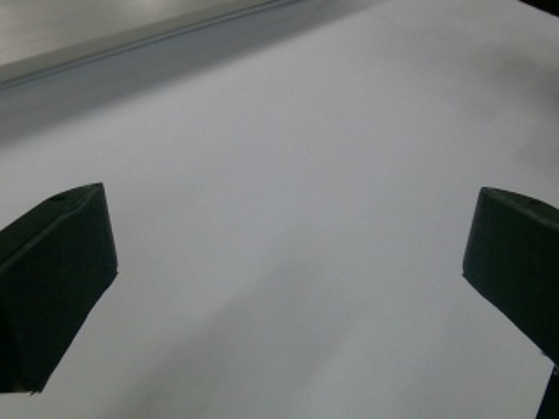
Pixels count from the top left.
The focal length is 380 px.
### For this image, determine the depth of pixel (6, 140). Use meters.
about 0.187 m

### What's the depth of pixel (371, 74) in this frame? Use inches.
about 12.0 in

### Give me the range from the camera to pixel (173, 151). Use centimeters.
about 20.9 cm

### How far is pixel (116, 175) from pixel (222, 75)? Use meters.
about 0.114 m

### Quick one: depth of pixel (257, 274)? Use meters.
about 0.172 m

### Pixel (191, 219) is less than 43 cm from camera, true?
yes

